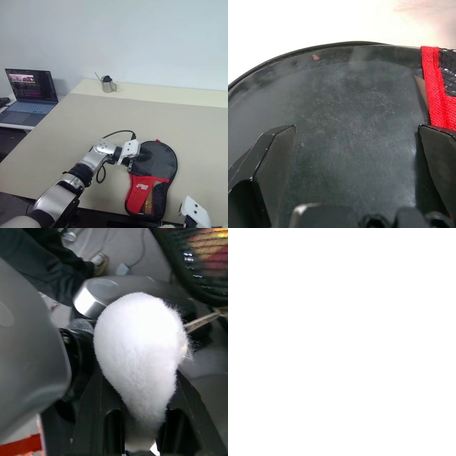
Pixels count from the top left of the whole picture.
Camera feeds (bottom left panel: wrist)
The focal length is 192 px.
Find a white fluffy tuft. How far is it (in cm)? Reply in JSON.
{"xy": [138, 351], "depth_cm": 5.9}
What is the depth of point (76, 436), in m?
0.057
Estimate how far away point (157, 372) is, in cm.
6.0
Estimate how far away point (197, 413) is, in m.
0.060
